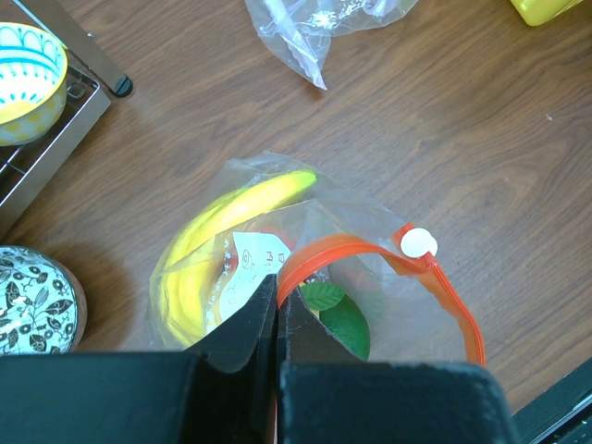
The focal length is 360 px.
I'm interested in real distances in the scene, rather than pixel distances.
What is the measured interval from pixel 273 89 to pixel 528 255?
0.29 meters

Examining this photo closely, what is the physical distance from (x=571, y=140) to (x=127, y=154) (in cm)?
43.8

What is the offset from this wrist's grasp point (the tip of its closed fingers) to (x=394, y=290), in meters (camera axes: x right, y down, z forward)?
(0.095, 0.037, 0.189)

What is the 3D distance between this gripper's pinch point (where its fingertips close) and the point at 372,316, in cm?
20.8

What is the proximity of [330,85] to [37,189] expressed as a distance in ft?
0.94

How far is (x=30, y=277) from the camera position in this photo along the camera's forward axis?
0.32m

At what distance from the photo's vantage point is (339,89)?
1.175ft

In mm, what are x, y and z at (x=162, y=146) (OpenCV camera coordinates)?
(-136, -76, 350)

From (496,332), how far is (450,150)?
7.00 inches

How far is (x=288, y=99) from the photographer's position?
1.169ft

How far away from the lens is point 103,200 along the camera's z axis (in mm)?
343

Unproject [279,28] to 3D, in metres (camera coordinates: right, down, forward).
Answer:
(-0.021, -0.185, 0.336)

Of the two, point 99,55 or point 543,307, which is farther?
point 543,307

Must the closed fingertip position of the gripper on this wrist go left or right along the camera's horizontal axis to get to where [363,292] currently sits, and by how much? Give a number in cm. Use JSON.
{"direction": "right", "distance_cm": 6.5}

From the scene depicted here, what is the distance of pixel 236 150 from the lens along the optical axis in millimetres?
350

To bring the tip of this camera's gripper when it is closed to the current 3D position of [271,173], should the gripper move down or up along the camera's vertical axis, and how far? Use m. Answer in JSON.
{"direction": "up", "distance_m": 0.074}

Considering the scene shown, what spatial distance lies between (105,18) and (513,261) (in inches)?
18.60

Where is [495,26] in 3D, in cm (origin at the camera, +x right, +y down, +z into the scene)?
(20.0, -20.5, 36.8)

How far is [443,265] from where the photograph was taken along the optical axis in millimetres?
339

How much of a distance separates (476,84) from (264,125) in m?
0.22

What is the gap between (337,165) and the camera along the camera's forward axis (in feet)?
1.15

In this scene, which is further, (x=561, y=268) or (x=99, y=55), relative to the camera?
(x=561, y=268)

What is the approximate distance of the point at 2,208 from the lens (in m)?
0.29

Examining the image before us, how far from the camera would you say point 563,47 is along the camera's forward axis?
0.37 m
